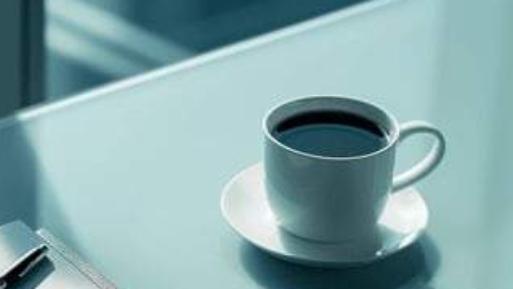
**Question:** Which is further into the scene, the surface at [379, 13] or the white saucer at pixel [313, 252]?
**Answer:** surface at [379, 13]

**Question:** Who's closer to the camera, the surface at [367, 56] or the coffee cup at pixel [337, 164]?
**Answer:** coffee cup at pixel [337, 164]

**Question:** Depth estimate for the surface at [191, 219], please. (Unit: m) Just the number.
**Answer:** 1.72

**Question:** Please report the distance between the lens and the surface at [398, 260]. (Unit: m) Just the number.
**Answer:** 1.68

